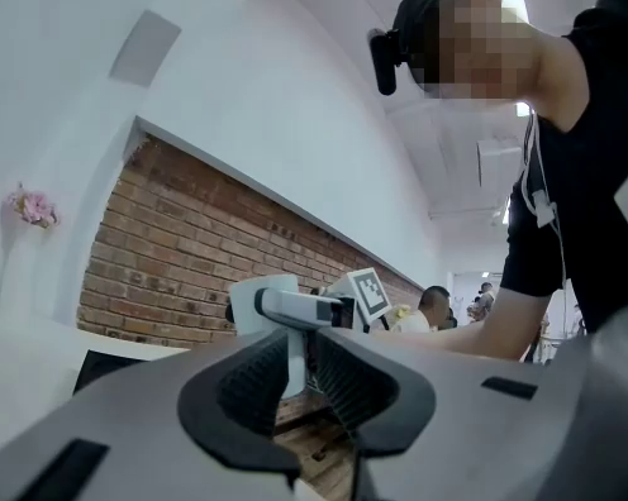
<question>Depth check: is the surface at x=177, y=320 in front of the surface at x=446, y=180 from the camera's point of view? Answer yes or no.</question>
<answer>Yes</answer>
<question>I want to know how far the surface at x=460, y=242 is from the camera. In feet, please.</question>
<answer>13.4</answer>
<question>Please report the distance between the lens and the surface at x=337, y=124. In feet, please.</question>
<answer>3.7</answer>
